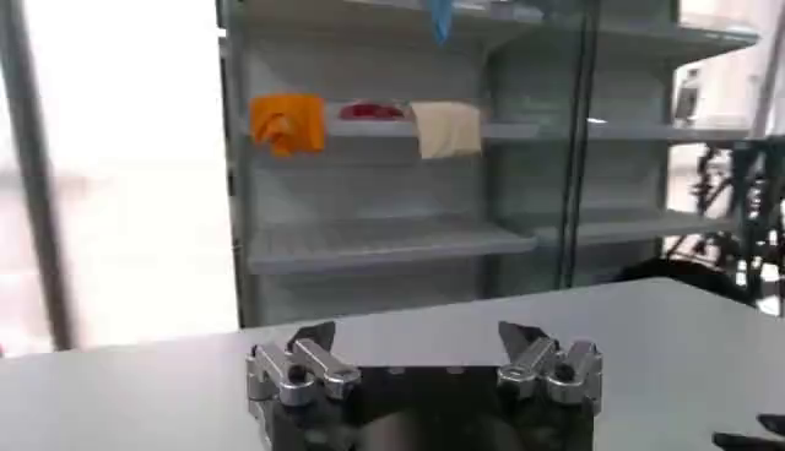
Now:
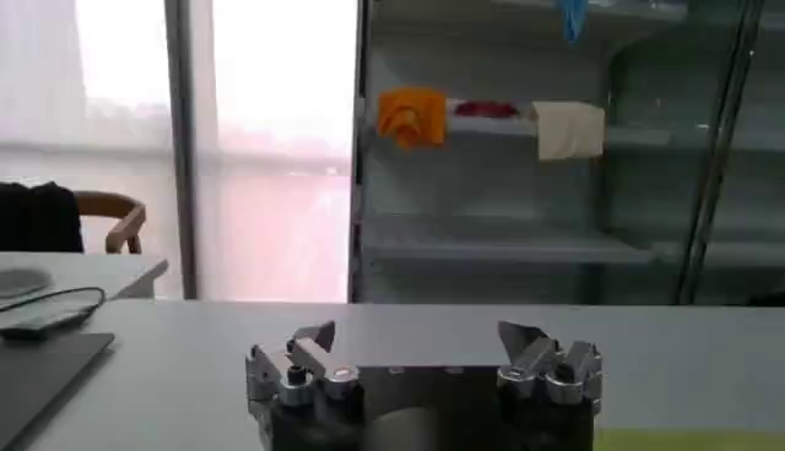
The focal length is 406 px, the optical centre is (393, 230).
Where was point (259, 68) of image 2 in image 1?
[121, 74]
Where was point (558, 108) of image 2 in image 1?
[435, 108]
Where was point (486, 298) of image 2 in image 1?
[392, 299]
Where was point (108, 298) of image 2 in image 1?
out of view
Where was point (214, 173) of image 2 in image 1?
[77, 195]
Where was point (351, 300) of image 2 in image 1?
[241, 325]
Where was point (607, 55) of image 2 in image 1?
[482, 56]
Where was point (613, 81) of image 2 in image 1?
[490, 80]
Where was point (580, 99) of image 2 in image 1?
[462, 98]
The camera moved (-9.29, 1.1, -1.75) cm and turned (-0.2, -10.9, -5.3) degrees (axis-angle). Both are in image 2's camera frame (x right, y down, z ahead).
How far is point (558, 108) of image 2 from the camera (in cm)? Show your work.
In image 1: (435, 108)
Lens distortion: small
With the camera's turn undone = (435, 108) rotated by (0.2, 10.9, 5.3) degrees = (527, 110)
Shift in x = 527 - 558 = -31 px
Pixels from centre = 527 - 393 = 134 px
Depth = (focal length * move right - pixels from centre * move ahead) / shift = (406 * (-9.29) - 134 * (-1.75)) / (-31) = (-3771.74 - (-234.5)) / (-31) = -3537.24 / (-31) = 114.1 cm
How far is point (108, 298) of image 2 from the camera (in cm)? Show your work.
In image 1: out of view, so can't triangulate
Estimated depth ~ 57.2 cm
